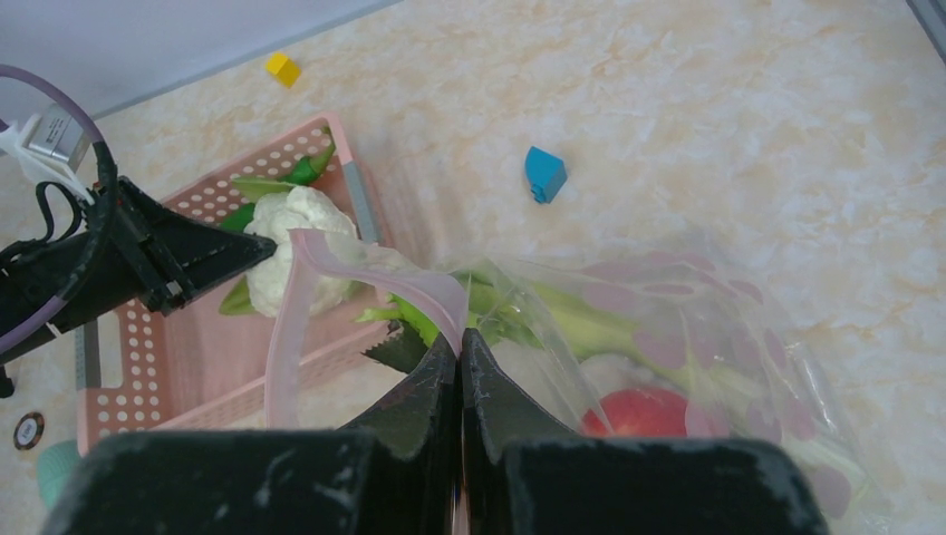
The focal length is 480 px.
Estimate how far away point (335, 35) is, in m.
0.569
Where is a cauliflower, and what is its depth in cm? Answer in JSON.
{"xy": [300, 208], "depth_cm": 40.1}
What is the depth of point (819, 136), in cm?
37.3
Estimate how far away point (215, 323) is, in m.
0.487
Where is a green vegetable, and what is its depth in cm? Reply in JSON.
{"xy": [234, 305], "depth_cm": 43.9}
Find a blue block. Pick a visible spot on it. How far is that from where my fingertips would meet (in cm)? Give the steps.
Where the fingertips would meet: pixel (460, 337), depth: about 14.9 cm
Blue block: pixel (547, 175), depth: about 39.6 cm
Ahead = object depth - fingertip depth = 39.6 - 14.9 = 24.7 cm
Right of the fingertips: about 6.5 cm
Down from the fingertips: about -9.9 cm
Total distance = sqrt(ahead^2 + right^2 + down^2) = sqrt(24.7^2 + 6.5^2 + (-9.9)^2) = 27.4 cm
